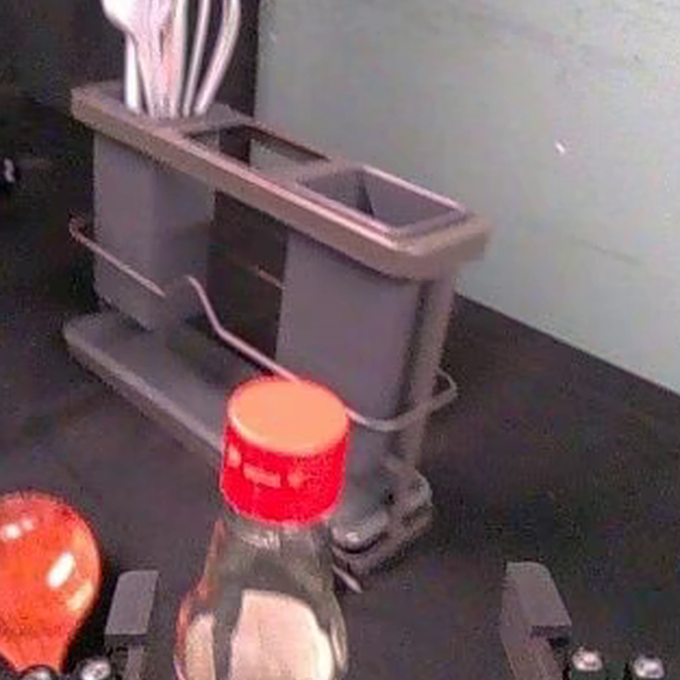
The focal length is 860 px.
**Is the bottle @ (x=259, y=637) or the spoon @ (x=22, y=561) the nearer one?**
Looks like the bottle.

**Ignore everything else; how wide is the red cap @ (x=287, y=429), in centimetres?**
My estimate is 2.8 centimetres.

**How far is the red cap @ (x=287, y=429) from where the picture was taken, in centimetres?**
About 19.4 centimetres from the camera.

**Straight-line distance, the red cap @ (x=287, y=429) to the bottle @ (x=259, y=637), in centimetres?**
Roughly 5.4 centimetres.

